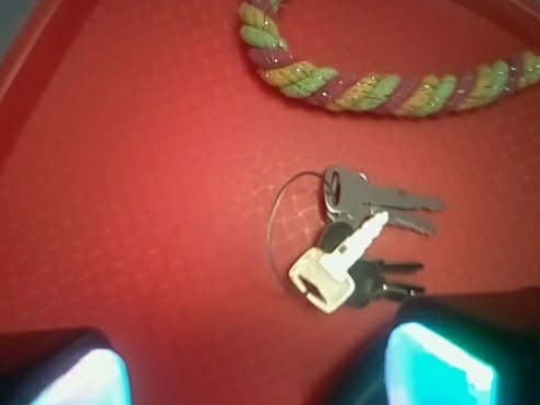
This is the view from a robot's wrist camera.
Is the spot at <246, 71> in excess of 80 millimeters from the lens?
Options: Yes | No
Yes
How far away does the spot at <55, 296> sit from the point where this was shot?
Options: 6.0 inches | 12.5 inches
6.0 inches
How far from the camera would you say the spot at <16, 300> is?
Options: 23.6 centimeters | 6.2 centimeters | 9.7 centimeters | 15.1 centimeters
15.1 centimeters
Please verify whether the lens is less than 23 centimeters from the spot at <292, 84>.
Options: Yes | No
Yes
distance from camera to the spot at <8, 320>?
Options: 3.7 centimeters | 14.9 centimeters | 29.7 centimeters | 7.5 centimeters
14.9 centimeters
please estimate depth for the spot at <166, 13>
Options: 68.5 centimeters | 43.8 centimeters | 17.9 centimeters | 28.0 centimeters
17.9 centimeters
